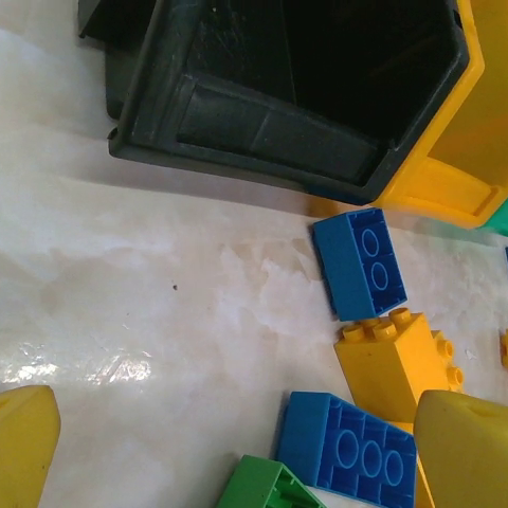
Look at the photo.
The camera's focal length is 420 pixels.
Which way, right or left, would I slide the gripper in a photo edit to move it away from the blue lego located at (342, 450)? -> left
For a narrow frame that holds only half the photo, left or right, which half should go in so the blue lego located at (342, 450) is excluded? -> left
